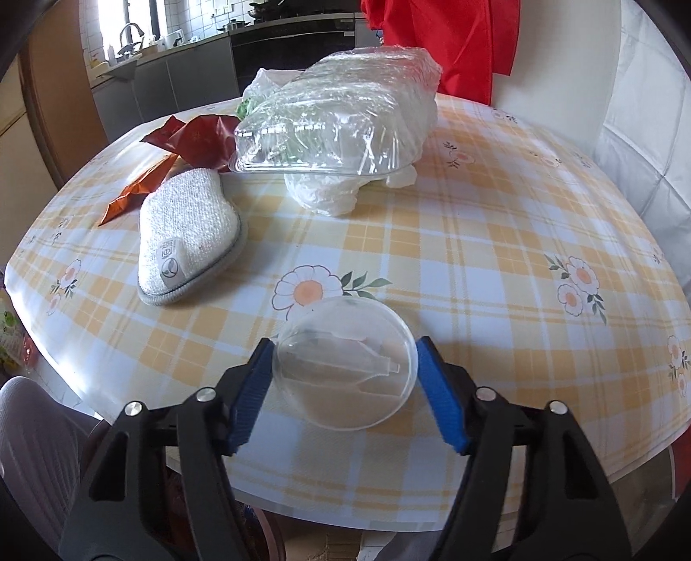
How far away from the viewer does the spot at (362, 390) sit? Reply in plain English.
In this image, the depth of the spot at (362, 390) is roughly 11.4 cm.
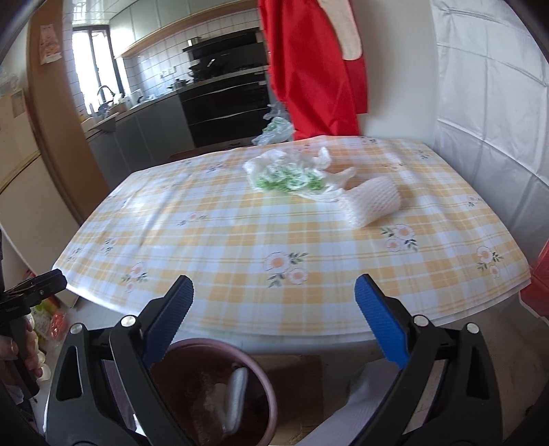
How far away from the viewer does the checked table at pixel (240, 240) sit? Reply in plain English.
In this image, the depth of the checked table at pixel (240, 240) is roughly 35.3 cm.
